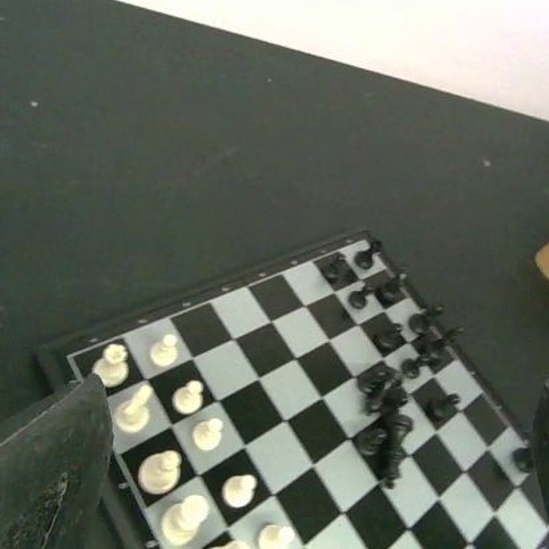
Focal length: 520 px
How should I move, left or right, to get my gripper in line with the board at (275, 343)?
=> left
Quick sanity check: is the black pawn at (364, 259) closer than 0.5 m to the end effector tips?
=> Yes.
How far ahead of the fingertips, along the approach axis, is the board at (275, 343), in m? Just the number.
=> 0.219
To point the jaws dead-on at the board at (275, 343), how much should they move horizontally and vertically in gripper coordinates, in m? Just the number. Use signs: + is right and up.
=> [-0.035, -0.152]
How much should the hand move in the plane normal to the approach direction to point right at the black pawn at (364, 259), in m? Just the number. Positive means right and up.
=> [0.031, -0.137]
